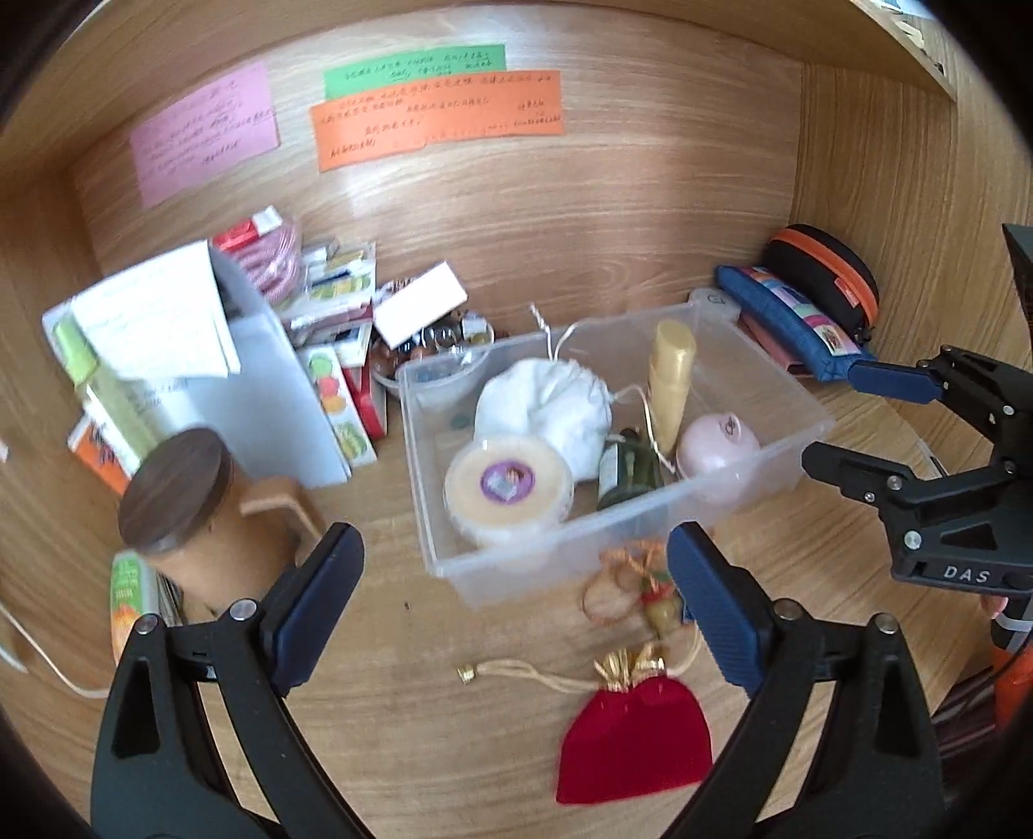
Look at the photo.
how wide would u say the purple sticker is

0.028 m

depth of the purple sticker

0.204 m

